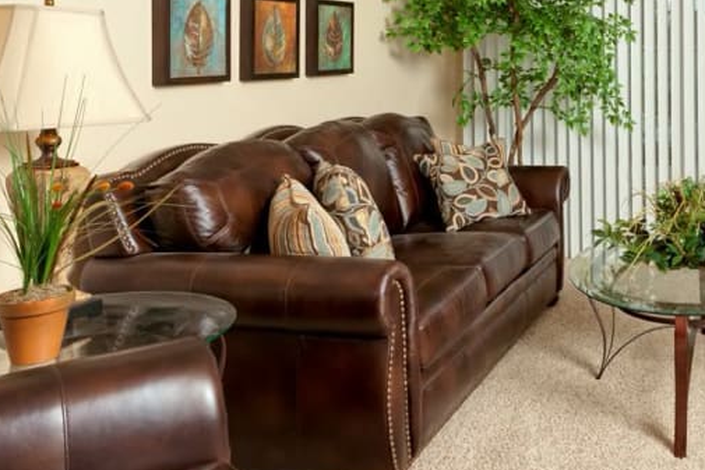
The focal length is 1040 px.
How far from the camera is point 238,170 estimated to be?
11.0ft

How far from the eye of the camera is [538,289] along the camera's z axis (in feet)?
14.8

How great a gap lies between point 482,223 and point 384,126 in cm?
66

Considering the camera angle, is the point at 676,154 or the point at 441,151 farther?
the point at 676,154

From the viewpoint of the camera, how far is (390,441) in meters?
2.84

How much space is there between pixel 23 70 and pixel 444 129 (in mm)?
4356

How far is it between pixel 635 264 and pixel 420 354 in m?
1.05

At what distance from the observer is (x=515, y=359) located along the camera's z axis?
4223 mm

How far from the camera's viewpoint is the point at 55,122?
239 centimetres

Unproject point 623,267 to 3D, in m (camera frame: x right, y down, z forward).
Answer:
(0.95, 0.11, 3.63)

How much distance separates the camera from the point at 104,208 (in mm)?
3043

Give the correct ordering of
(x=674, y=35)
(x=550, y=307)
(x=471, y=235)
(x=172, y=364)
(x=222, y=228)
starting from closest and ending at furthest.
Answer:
(x=172, y=364) → (x=222, y=228) → (x=471, y=235) → (x=550, y=307) → (x=674, y=35)

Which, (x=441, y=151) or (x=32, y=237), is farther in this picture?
(x=441, y=151)

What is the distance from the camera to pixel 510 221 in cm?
458

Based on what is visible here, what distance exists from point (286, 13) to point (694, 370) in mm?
2226

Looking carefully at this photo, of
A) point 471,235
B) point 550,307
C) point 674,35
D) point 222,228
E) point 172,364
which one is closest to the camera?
point 172,364

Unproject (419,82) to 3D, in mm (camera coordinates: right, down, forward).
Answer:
(395, -894, 6089)

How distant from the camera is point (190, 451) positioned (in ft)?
6.15

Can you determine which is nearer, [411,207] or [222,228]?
[222,228]

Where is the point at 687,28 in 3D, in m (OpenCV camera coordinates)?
(2.00, -1.24, 6.17)

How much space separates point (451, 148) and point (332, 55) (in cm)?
72

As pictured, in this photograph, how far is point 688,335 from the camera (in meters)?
3.28

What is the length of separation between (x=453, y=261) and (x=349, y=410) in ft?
3.28
